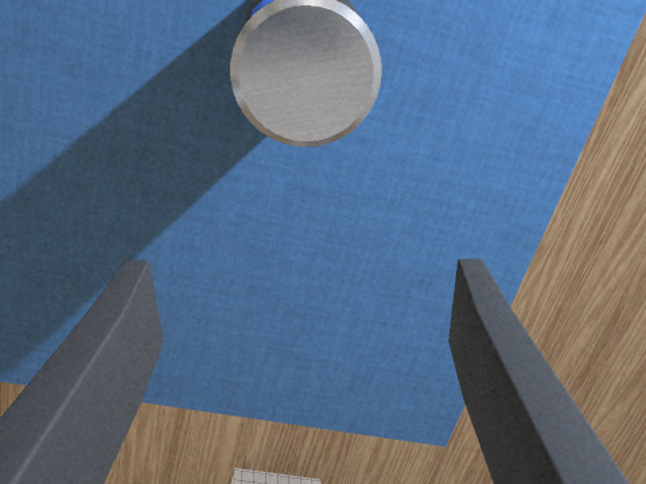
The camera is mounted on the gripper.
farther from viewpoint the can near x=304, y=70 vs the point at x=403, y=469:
point at x=403, y=469
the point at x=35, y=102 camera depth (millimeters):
387
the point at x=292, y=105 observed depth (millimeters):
272
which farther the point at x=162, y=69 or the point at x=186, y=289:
point at x=186, y=289
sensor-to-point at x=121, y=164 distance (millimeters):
408
